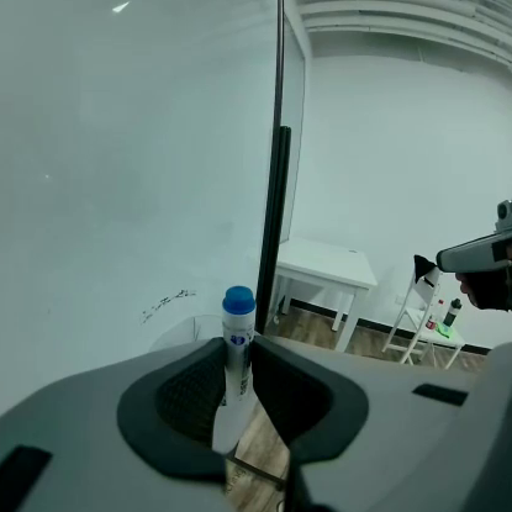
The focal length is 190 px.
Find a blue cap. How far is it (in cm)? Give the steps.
Pixel: (239, 302)
Endpoints: (223, 300), (254, 300)
Apparent size = 254 - 223 = 31 px
Actual size ≈ 1.6 cm
Distance = focal length × actual size / apparent size = 190 × 1.6 / 31 = 9.8 cm
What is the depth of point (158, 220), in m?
0.101
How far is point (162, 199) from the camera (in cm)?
10.0
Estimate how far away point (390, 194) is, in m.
1.300
